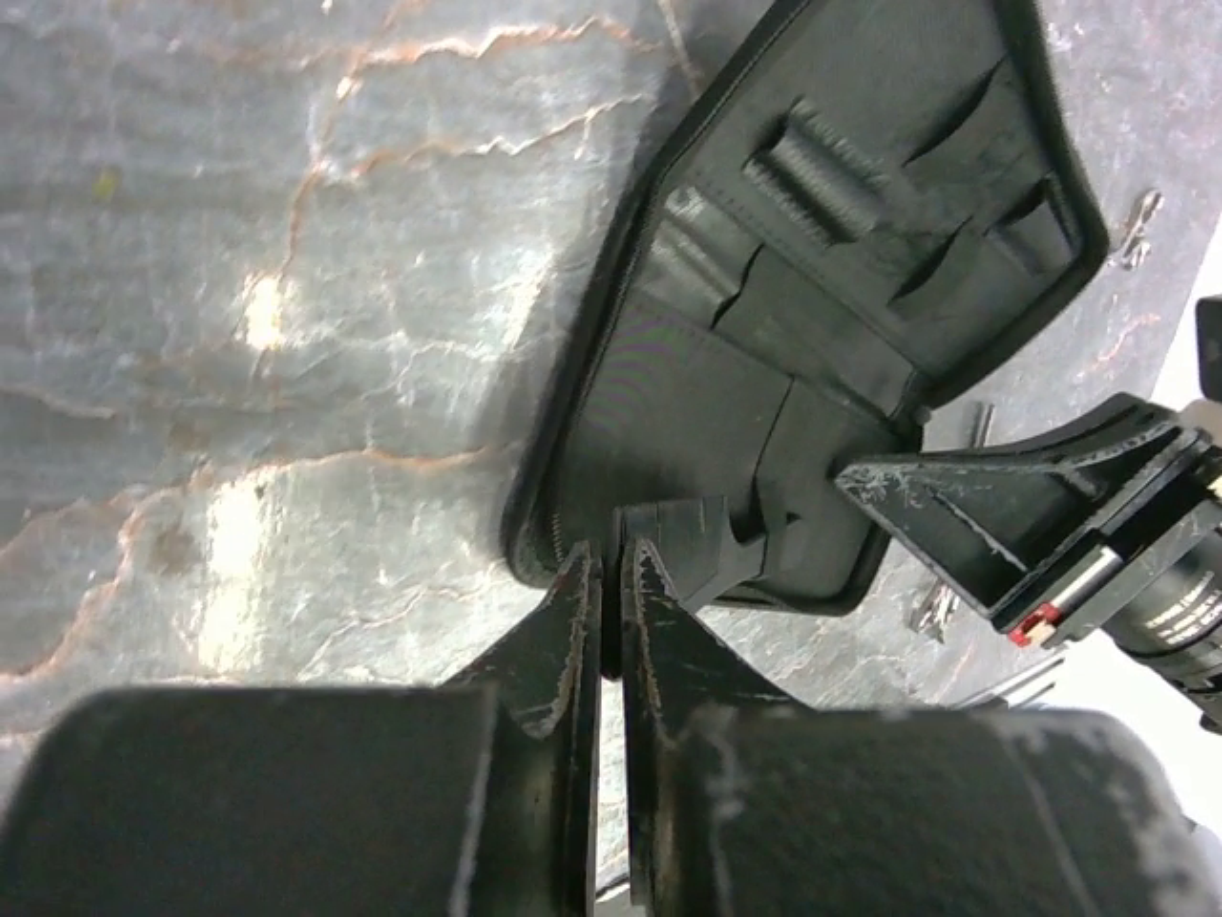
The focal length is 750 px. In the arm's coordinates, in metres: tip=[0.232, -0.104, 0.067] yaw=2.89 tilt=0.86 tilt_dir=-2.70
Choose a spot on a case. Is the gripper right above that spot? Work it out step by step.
Case: pixel (863, 220)
Spot straight below the gripper: (453, 469)
Offset right in the picture ≈ 0.132 m
Offset up in the picture ≈ 0.057 m
Picture right, in the arm's axes = (cos(yaw), sin(yaw)) = (cos(2.89), sin(2.89)) = (-0.969, 0.249)
Picture up, in the arm's axes = (-sin(yaw), cos(yaw)) = (-0.249, -0.969)
Move = offset right × picture right + offset up × picture up = 0.132 × (-0.969, 0.249) + 0.057 × (-0.249, -0.969) = (-0.142, -0.022) m
Goal = tip + move = (0.232, -0.104) + (-0.142, -0.022) = (0.090, -0.126) m
Length of the move = √((-0.142)² + (-0.022)²) = 0.144 m
Lined up (within 0.02 m)? 0.144 ≥ 0.02, so no
